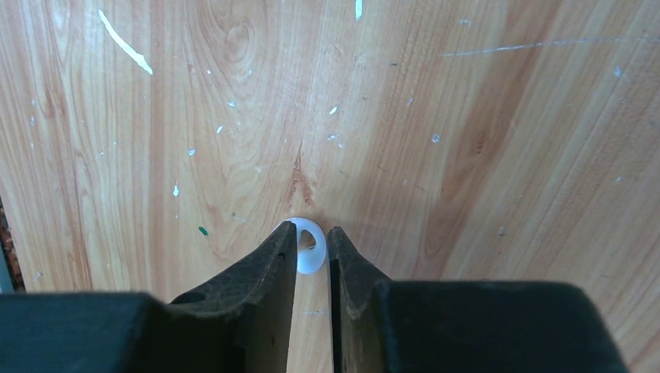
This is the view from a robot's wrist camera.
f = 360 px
In this picture, how far from the camera is point 110,115?
Answer:
0.177 m.
Which is nearer in depth, point 263,156 or point 553,57?
Answer:
Point 553,57.
Relative to point 573,155, how far back does point 54,264 sit?
Answer:
0.124 m.
What's farther from the viewpoint: point 621,120 or point 189,158?
Answer:
Point 189,158.
